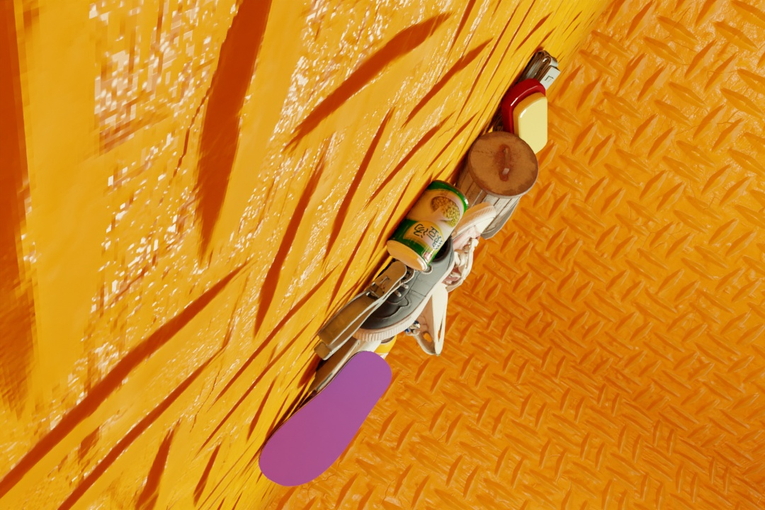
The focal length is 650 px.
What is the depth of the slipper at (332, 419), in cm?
112.8
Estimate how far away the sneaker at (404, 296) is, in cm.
100.2
